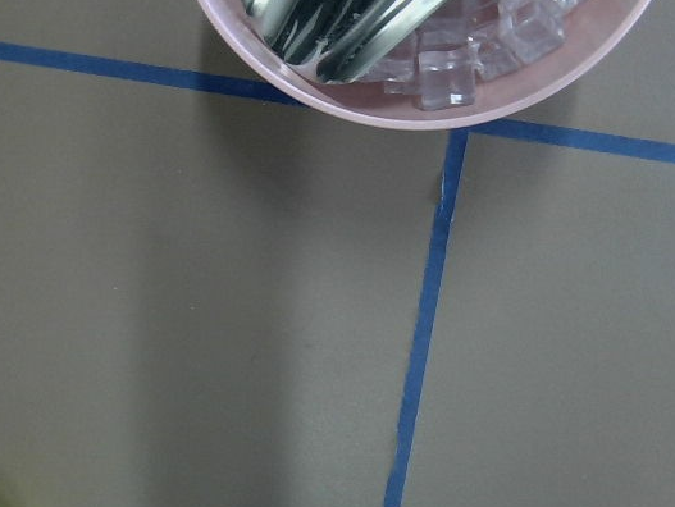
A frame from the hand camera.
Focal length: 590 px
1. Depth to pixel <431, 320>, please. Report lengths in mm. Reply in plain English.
In this image, the depth of pixel <431, 320> is roughly 342 mm.
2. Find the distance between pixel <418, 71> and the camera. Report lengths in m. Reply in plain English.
The distance between the lens and pixel <418, 71> is 0.277 m.
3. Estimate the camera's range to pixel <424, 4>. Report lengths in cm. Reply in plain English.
The distance from the camera to pixel <424, 4> is 24.6 cm.
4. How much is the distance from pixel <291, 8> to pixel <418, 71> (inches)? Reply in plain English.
The straight-line distance between pixel <291, 8> and pixel <418, 71> is 2.6 in.
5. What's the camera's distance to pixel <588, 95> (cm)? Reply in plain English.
Pixel <588, 95> appears at a camera distance of 32.5 cm.
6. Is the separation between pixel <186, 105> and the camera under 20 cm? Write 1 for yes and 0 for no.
0
